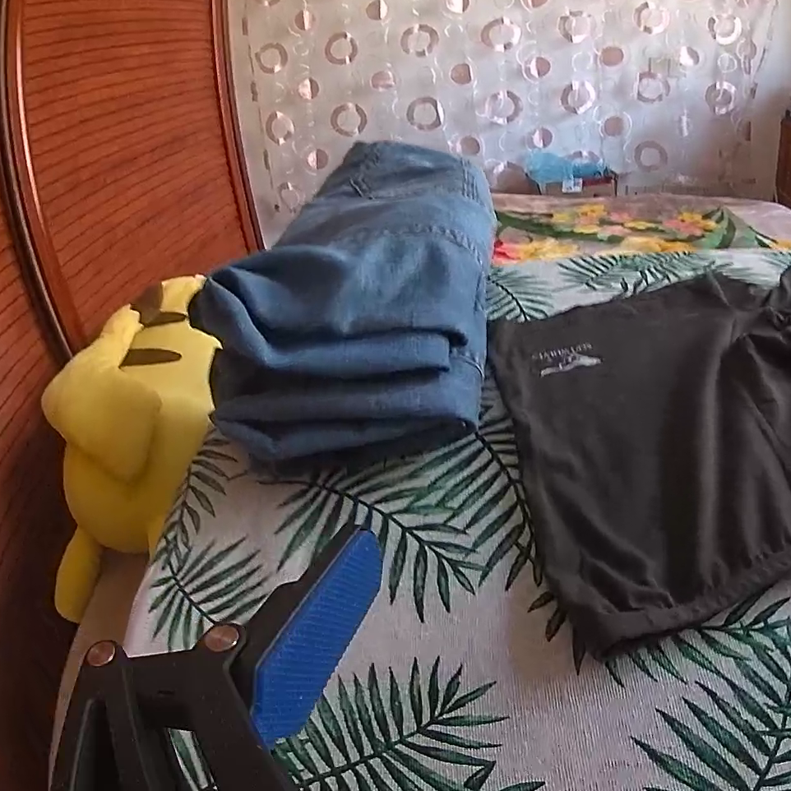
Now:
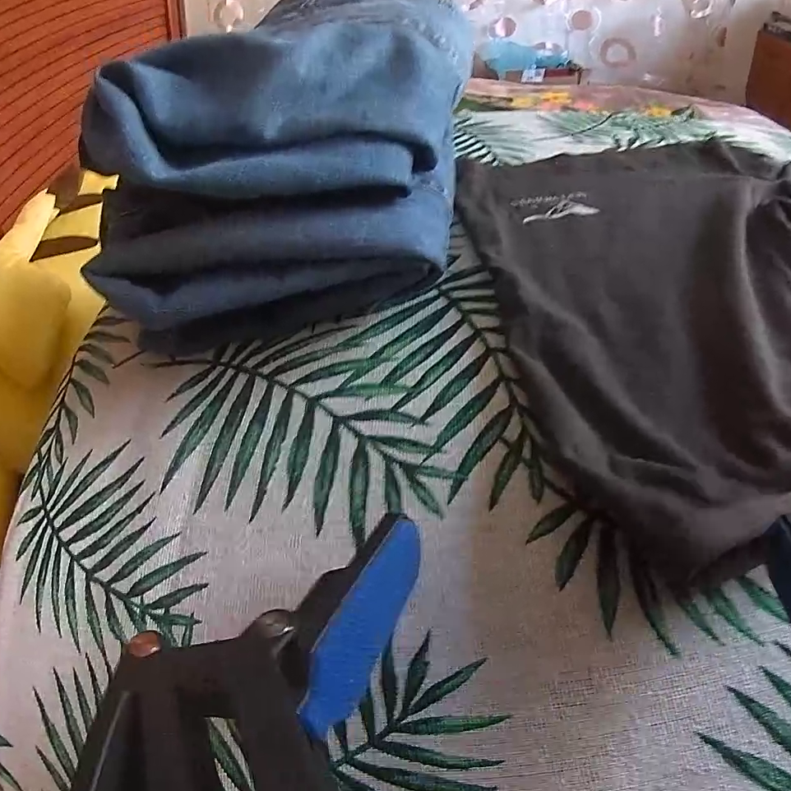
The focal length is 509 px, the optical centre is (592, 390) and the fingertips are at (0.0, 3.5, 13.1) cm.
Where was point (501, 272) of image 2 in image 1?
[519, 422]
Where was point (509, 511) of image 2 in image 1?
[519, 590]
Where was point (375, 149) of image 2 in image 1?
[421, 340]
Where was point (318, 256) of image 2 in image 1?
[386, 416]
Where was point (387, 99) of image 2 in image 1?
[427, 300]
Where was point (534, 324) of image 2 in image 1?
[538, 464]
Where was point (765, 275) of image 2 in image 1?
[728, 404]
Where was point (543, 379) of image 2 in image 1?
[542, 504]
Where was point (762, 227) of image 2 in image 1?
[734, 361]
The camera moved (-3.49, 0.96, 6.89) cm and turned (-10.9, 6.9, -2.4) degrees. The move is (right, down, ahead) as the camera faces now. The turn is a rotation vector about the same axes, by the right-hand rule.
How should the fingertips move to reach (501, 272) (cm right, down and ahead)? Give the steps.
Same point in image 1: (519, 422)
Lens distortion: small
Corrected for the turn = (519, 422) rotated by (10.9, -6.9, 2.4) degrees = (455, 320)
Parallax in y = 320 - 272 = 48 px
Pixels from centre = 320 - 390 = -70 px
Depth = (focal length × move down - pixels from centre × move ahead) / parallax = (509 × 0.96 - (-70) × 6.89) / 48 = (488.64 - (-482.3)) / 48 = 970.94 / 48 = 20.2 cm
Right of the camera = (x - centre x) × depth / focal length = (501 - 592) × 20.2 / 509 = -3.6 cm
Down from the camera = (y - centre y) × depth / focal length = (272 - 390) × 20.2 / 509 = -4.7 cm
Offset = (right, down, depth) - fingertips = (-3.6, -4.7, 20.2) - (0.0, 3.5, 13.1) = (-3.6, -8.2, 7.1) cm
Between the fingers? no
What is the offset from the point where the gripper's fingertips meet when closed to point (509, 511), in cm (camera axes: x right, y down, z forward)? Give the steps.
Same point in image 1: (519, 590)
Lens distortion: too large to triangulate
Depth ≈ 13.6 cm
Right of the camera = (x - centre x) × depth / focal length = (509 - 592) × 13.6 / 509 = -2.2 cm
Down from the camera = (y - centre y) × depth / focal length = (511 - 390) × 13.6 / 509 = 3.2 cm
Offset = (right, down, depth) - fingertips = (-2.2, 3.2, 13.6) - (0.0, 3.5, 13.1) = (-2.2, -0.3, 0.5) cm
Between the fingers? maybe
